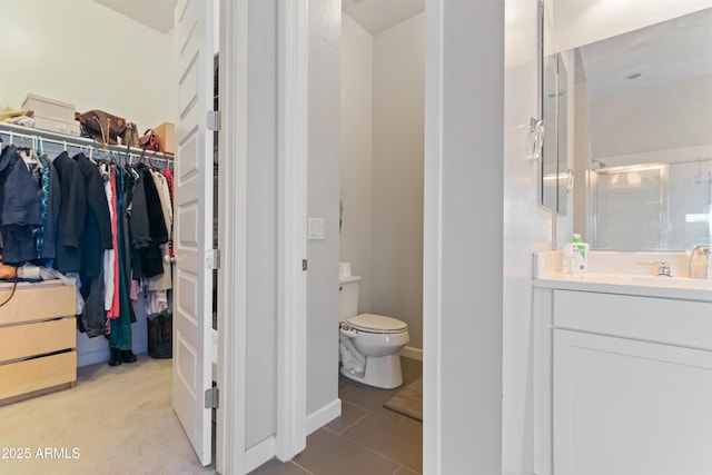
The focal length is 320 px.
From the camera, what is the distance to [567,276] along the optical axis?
4.48ft

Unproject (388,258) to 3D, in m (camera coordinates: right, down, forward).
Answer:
(0.30, 0.19, 2.93)

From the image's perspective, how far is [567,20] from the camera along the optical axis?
5.78 ft

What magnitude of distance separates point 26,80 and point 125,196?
108cm

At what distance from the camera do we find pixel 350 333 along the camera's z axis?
2.20m

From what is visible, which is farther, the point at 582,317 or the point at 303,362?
the point at 303,362

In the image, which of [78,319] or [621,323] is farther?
[78,319]

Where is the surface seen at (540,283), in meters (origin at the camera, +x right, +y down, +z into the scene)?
(0.71, 0.18, 1.22)

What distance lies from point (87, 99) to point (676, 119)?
13.0 feet

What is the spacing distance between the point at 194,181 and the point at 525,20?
4.82 ft

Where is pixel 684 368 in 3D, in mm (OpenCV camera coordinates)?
(1023, 409, 992)

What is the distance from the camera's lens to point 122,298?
2.37 meters

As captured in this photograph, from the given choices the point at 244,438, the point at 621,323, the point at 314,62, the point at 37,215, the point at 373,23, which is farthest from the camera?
the point at 373,23

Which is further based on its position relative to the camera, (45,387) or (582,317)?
(45,387)

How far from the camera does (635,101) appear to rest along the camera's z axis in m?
1.59

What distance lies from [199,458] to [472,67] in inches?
71.7

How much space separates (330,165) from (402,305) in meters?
1.54

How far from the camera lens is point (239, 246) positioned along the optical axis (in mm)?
1333

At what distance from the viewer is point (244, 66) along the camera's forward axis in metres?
1.35

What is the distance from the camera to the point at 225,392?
131 cm

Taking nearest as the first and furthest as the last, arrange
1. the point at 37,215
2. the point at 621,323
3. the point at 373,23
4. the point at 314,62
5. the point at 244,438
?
1. the point at 621,323
2. the point at 244,438
3. the point at 314,62
4. the point at 37,215
5. the point at 373,23

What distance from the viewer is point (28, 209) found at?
1.96 m

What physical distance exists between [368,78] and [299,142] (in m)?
1.92
